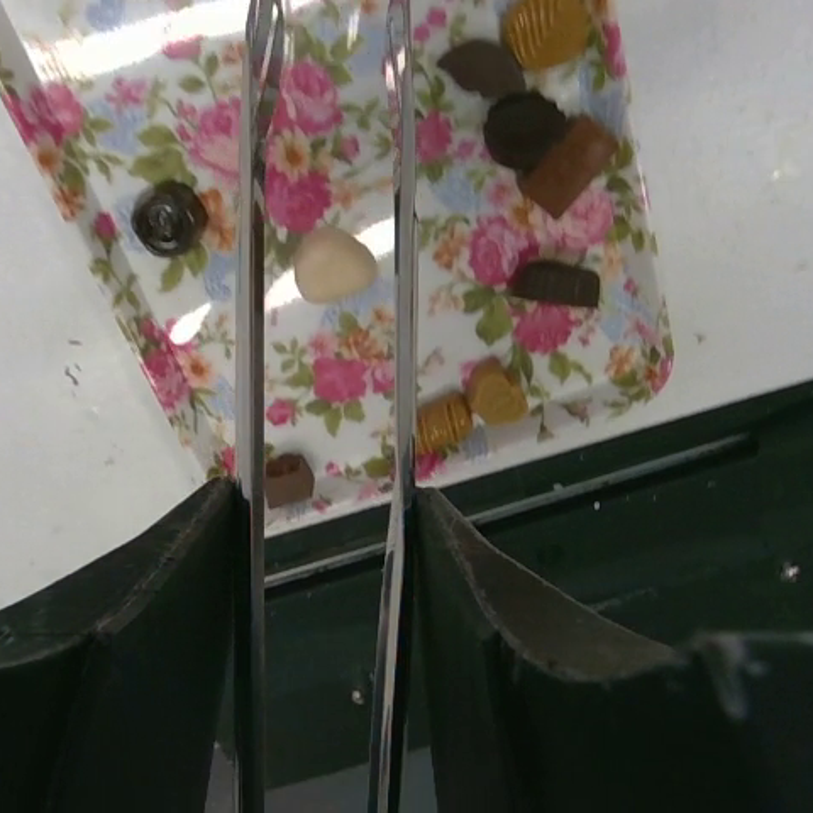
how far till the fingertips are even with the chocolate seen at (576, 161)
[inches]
It's 6.6 in.
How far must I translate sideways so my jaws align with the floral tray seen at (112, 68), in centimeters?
8.4 cm left, approximately.
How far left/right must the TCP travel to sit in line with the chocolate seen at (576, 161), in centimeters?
Looks like 8.8 cm right.
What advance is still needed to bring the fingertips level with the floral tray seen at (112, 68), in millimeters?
185 mm along the approach axis.
